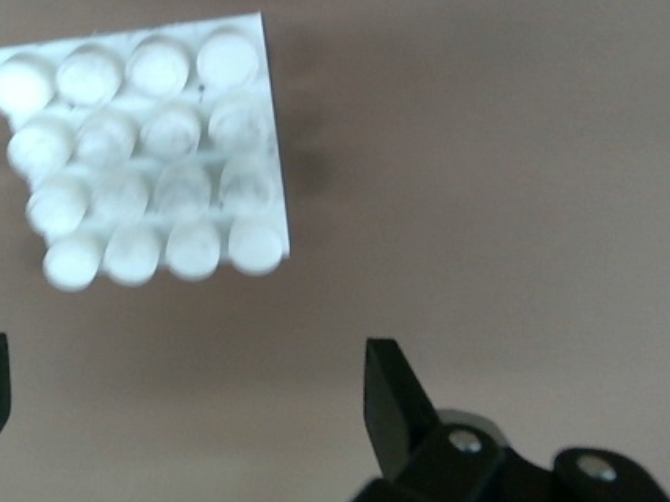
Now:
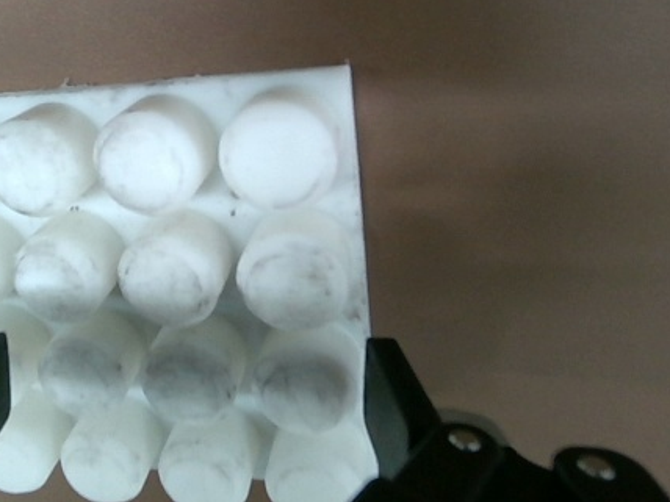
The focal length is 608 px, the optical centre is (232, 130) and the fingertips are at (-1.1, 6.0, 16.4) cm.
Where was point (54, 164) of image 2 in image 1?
[103, 77]
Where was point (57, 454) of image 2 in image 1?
[101, 258]
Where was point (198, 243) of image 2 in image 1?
[185, 115]
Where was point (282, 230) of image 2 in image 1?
[232, 102]
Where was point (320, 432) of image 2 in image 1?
[258, 211]
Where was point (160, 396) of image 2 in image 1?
[167, 205]
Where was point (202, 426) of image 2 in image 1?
[192, 220]
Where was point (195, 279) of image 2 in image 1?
[187, 133]
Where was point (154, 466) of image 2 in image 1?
[161, 256]
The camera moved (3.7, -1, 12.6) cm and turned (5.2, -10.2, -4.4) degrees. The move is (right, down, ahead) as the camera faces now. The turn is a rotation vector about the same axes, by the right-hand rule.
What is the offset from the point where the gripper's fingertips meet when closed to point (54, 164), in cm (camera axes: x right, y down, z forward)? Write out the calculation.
Same point in image 1: (103, 77)
Lens distortion: small
Corrected for the turn = (103, 77) rotated by (-5.2, 10.2, 4.4) degrees = (216, 128)
Parallax in x = 216 − 54 = 162 px
Pixels from centre = 216 − 232 = -16 px
Depth = (focal length × move right − pixels from centre × move ahead) ÷ parallax = (608 × 3.7 − (-16) × 12.6) ÷ 162 = (2249.6 − (-201.6)) ÷ 162 = 2451.2 ÷ 162 = 15.1 cm
Right of the camera = (x − centre x) × depth ÷ focal length = (54 − 232) × 15.1 ÷ 608 = -4.4 cm
Down from the camera = (y − centre y) × depth ÷ focal length = (164 − 130) × 15.1 ÷ 608 = 0.8 cm
From the fingertips = (right, down, depth) − fingertips = (-4.4, 0.8, 15.1) − (-1.1, 6.0, 16.4) = (-3.3, -5.2, -1.3) cm
Between the fingers? no
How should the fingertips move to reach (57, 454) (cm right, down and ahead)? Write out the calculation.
Same point in image 1: (101, 258)
Lens distortion: small
Corrected for the turn = (101, 258) rotated by (-5.2, 10.2, 4.4) degrees = (198, 307)
Parallax in y = 307 − 454 = -147 px
Pixels from centre = 307 − 130 = 177 px
Depth = (focal length × move down − pixels from centre × move ahead) ÷ parallax = (608 × (-1) − 177 × 12.6) ÷ (-147) = (-608 − 2230.2) ÷ (-147) = -2838.2 ÷ (-147) = 19.3 cm
Right of the camera = (x − centre x) × depth ÷ focal length = (57 − 232) × 19.3 ÷ 608 = -5.6 cm
Down from the camera = (y − centre y) × depth ÷ focal length = (454 − 130) × 19.3 ÷ 608 = 10.3 cm
From the fingertips = (right, down, depth) − fingertips = (-5.6, 10.3, 19.3) − (-1.1, 6.0, 16.4) = (-4.5, 4.3, 2.9) cm
Between the fingers? no
